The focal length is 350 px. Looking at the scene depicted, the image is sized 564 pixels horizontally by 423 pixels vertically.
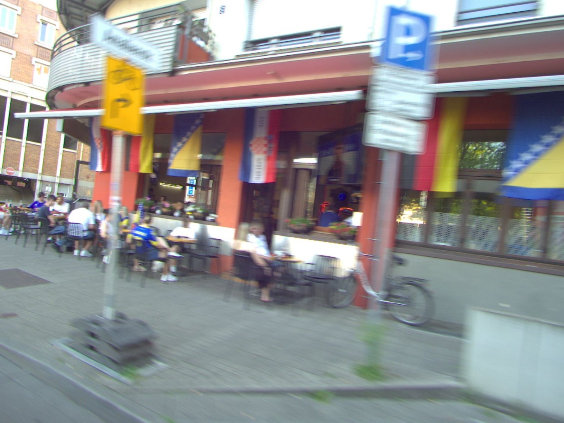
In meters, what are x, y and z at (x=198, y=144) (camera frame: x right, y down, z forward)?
(-1.94, -1.47, 7.95)

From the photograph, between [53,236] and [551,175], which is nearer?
[551,175]

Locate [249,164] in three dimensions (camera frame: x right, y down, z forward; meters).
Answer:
(-0.71, -0.98, 7.45)

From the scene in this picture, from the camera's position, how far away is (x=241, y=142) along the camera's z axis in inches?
308

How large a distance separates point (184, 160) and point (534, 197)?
6.58 meters

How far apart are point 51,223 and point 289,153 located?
5.69 metres

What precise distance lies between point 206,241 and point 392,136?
5602mm

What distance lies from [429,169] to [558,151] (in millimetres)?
1656

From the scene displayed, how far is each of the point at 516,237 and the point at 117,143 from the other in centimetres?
975

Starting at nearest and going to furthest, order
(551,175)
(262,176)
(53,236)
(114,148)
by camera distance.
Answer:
(551,175) < (262,176) < (53,236) < (114,148)

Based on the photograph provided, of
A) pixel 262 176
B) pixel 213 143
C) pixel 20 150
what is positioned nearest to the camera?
pixel 262 176

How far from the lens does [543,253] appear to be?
219 inches

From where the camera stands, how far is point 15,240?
29.4 feet

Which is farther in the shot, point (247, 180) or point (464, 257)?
point (247, 180)

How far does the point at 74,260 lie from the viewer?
296 inches

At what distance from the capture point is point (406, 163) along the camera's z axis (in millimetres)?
5787

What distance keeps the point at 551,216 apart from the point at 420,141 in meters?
3.45

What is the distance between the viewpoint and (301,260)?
6960 millimetres

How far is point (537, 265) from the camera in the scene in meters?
5.55

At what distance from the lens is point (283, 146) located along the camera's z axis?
7.59 metres

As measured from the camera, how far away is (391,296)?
5.42 metres

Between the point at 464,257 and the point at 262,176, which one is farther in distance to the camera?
the point at 262,176

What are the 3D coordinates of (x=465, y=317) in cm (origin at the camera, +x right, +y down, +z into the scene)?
(292, 163, 568)
